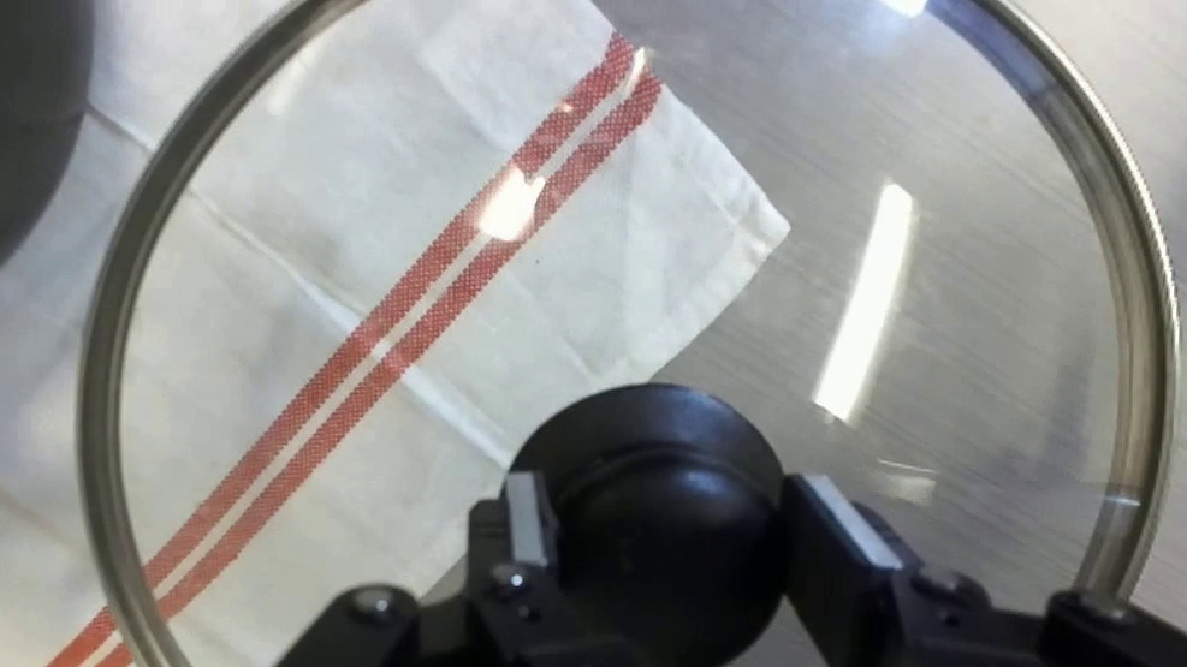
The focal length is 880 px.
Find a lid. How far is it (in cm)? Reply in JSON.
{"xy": [939, 344], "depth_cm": 32.7}
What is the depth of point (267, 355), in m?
0.325
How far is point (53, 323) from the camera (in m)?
0.319
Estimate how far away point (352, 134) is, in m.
0.296
